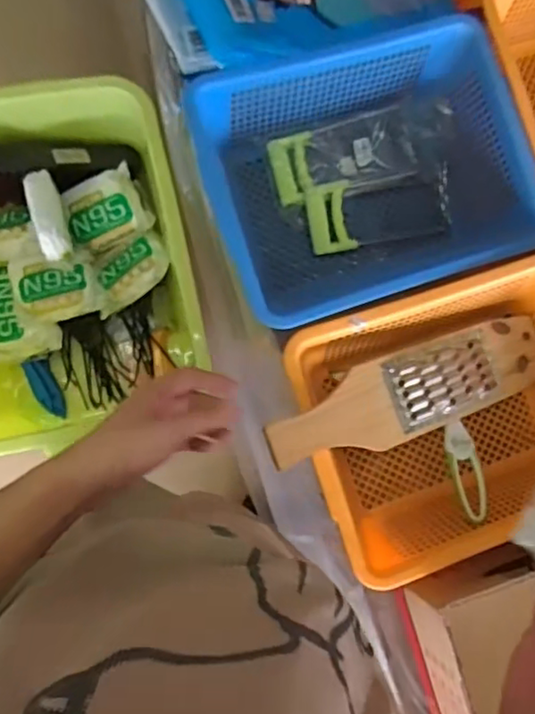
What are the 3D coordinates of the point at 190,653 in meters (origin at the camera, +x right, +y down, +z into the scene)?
(-0.038, 0.148, 0.309)

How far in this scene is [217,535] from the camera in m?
0.43

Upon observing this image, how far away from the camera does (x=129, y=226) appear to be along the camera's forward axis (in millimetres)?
1026

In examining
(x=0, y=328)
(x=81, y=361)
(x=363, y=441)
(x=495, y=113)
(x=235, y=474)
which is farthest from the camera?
(x=235, y=474)

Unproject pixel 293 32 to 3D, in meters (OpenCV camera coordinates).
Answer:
(0.031, -0.389, 0.760)

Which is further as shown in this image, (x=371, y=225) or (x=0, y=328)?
(x=0, y=328)

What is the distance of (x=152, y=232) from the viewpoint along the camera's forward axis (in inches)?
41.45

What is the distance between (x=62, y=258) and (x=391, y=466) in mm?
579

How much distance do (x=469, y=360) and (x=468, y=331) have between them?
44mm

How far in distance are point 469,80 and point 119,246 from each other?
58.8 cm

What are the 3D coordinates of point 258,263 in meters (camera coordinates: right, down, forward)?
(-0.011, -0.119, 0.800)

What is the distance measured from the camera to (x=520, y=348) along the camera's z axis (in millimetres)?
772

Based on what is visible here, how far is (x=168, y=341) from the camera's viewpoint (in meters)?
1.16

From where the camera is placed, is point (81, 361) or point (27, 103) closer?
point (27, 103)

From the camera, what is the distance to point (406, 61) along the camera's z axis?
30.46 inches

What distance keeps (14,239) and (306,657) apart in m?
0.88

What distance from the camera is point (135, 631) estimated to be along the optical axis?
12.23 inches

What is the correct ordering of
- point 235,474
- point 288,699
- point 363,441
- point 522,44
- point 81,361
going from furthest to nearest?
point 235,474 > point 81,361 > point 522,44 > point 363,441 > point 288,699

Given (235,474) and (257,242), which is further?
(235,474)

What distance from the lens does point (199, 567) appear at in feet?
1.27

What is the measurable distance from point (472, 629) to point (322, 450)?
23.4cm

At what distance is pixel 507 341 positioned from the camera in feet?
2.52

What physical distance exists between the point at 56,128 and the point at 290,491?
0.73m
